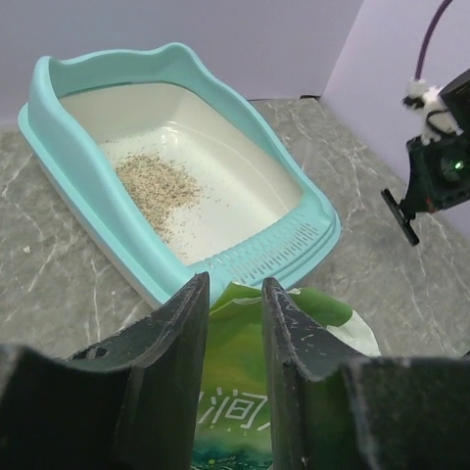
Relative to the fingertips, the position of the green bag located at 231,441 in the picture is lower.
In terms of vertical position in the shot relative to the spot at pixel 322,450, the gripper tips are further up.
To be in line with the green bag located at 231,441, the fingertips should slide 10 millimetres left.
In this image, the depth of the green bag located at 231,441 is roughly 305 millimetres.
